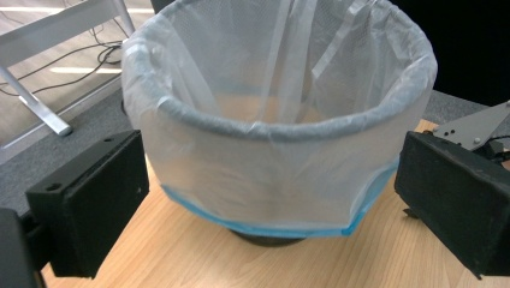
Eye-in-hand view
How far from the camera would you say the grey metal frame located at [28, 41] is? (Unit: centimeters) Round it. Around 139cm.
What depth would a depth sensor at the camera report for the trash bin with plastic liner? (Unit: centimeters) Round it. Around 40cm.
